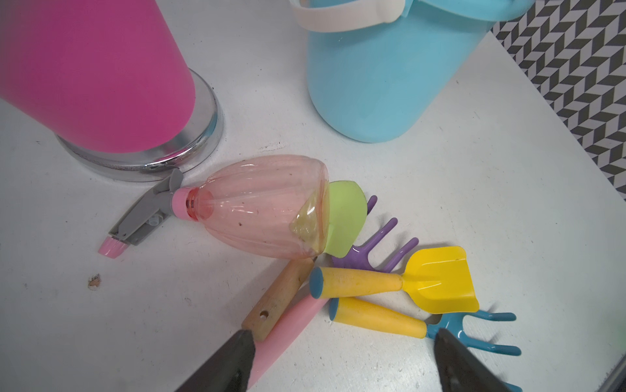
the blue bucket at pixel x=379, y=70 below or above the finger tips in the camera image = above
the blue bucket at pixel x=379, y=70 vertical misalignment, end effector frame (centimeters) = up by 10
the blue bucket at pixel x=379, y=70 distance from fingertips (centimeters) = 21
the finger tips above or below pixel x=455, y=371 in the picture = above
